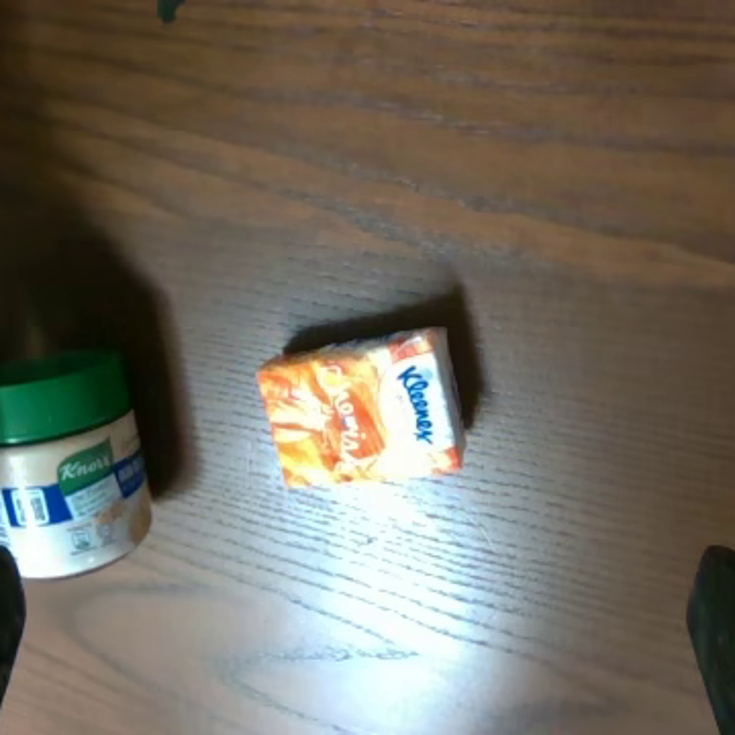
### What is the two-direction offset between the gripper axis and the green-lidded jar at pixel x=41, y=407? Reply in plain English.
The in-plane displacement from the gripper axis to the green-lidded jar at pixel x=41, y=407 amounts to 4.6 in left and 1.9 in down.

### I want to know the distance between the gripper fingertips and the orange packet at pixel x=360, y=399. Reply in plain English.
Around 6.0 in to the orange packet at pixel x=360, y=399.

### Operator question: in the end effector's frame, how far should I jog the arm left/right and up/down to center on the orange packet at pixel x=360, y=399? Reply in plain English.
Aligning the claw with the orange packet at pixel x=360, y=399 in the gripper frame takes 0.2 in right and 1.7 in down.

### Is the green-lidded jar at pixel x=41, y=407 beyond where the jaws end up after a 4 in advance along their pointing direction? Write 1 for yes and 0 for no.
1

